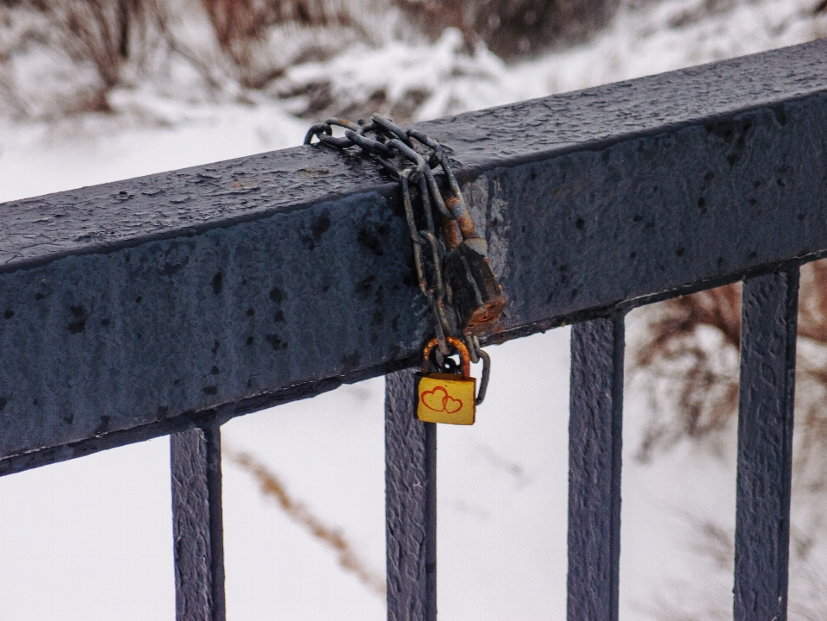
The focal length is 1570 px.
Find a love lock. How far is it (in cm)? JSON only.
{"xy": [447, 390], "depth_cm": 83.8}
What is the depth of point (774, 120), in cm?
87.4
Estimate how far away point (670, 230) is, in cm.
85.8
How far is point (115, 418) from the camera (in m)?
0.742
